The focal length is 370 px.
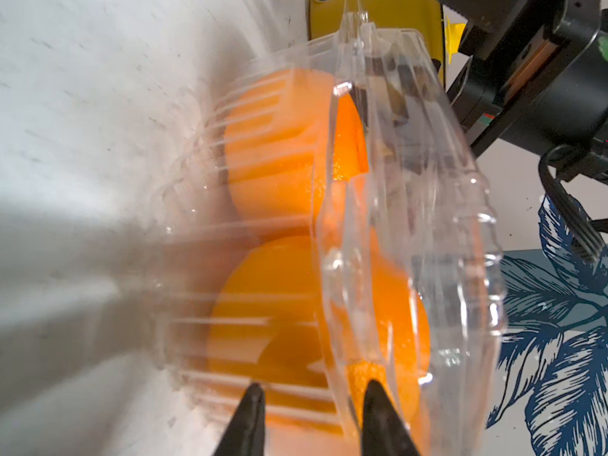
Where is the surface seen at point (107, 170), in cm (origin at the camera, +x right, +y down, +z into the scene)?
(-4.9, -1.4, 9.4)

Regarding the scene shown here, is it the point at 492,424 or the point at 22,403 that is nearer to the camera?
the point at 22,403

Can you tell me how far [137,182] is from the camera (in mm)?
105

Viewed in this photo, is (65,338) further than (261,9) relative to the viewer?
No

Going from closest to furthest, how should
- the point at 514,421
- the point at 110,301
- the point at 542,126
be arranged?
the point at 110,301 → the point at 542,126 → the point at 514,421

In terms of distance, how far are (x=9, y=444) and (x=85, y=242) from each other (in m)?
0.037

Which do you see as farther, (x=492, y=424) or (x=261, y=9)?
(x=492, y=424)

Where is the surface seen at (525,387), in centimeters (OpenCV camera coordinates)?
(24.9, 16.5, 43.7)

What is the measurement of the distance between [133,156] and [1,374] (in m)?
0.054

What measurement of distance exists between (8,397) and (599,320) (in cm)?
51.6

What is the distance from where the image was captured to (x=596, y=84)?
0.476 ft

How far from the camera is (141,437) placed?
4.30 inches

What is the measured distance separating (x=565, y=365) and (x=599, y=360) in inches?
1.31

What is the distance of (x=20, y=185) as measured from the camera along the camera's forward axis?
0.072 metres

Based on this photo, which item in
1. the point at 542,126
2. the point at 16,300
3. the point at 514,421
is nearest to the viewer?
the point at 16,300

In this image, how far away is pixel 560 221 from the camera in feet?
1.432

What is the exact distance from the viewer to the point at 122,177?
100mm

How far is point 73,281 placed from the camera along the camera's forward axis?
86 mm

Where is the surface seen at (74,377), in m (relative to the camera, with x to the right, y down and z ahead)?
(-0.051, 0.030, 0.088)

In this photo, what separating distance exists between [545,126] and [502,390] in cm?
37.4

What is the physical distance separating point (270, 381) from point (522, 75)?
14.3cm

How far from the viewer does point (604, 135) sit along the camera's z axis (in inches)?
5.98

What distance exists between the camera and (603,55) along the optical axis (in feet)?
0.472
